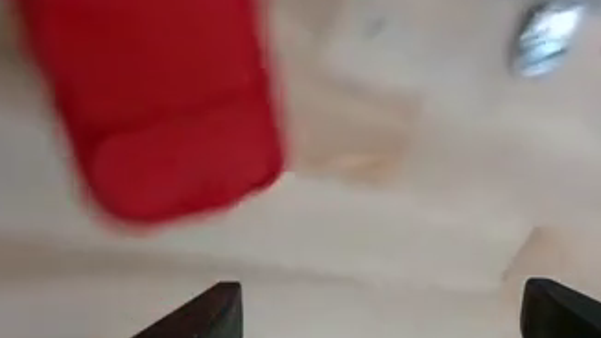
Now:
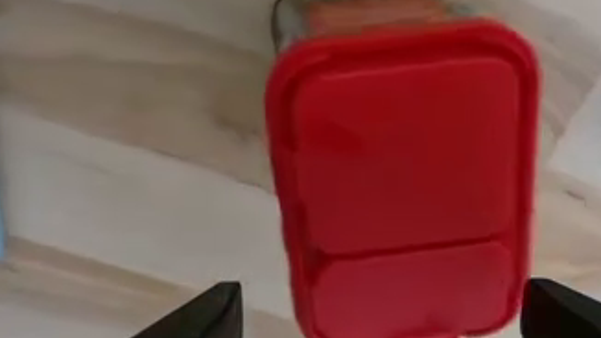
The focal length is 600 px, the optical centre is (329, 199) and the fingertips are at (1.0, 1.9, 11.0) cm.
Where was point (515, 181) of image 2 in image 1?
[247, 35]
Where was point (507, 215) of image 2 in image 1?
[247, 66]
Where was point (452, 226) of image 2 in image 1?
[206, 86]
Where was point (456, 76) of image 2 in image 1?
out of view
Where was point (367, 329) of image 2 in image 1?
[154, 201]
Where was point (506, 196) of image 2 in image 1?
[243, 50]
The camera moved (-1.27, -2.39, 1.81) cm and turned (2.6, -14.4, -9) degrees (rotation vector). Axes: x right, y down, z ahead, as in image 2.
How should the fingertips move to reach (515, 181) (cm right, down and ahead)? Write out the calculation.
Same point in image 1: (247, 35)
Lens distortion: small
Corrected for the turn = (247, 35) rotated by (-2.6, 14.4, 9) degrees = (422, 65)
Disparity in y = 65 - 181 = -116 px
Pixels from centre = 65 - 199 = -134 px
Depth = (focal length * move down - pixels from centre * move ahead) / disparity = (600 * (-2.39) - (-134) * 1.81) / (-116) = (-1434 - (-242.54)) / (-116) = -1191.46 / (-116) = 10.3 cm
Right of the camera = (x - centre x) * depth / focal length = (515 - 329) * 10.3 / 600 = 3.2 cm
Down from the camera = (y - centre y) * depth / focal length = (181 - 199) * 10.3 / 600 = -0.3 cm
From the fingertips = (right, down, depth) - fingertips = (3.2, -0.3, 10.3) - (1.0, 1.9, 11.0) = (2.2, -2.2, -0.7) cm
Would the fingertips close on that exact spot? no
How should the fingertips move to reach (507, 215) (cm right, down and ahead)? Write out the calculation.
Same point in image 1: (247, 66)
Lens distortion: small
Corrected for the turn = (247, 66) rotated by (-2.6, 14.4, 9) degrees = (418, 95)
Disparity in y = 95 - 215 = -120 px
Pixels from centre = 95 - 199 = -104 px
Depth = (focal length * move down - pixels from centre * move ahead) / disparity = (600 * (-2.39) - (-104) * 1.81) / (-120) = (-1434 - (-188.24)) / (-120) = -1245.76 / (-120) = 10.4 cm
Right of the camera = (x - centre x) * depth / focal length = (507 - 329) * 10.4 / 600 = 3.1 cm
Down from the camera = (y - centre y) * depth / focal length = (215 - 199) * 10.4 / 600 = 0.3 cm
From the fingertips = (right, down, depth) - fingertips = (3.1, 0.3, 10.4) - (1.0, 1.9, 11.0) = (2.1, -1.6, -0.6) cm
Would the fingertips close on that exact spot? maybe
